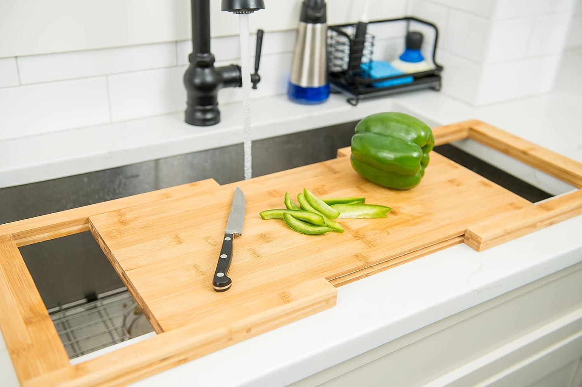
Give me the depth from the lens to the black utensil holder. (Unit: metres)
1.59

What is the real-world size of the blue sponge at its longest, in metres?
0.10

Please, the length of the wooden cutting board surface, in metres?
0.58

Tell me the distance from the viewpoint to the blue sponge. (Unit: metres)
1.63

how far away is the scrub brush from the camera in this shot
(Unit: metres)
1.67

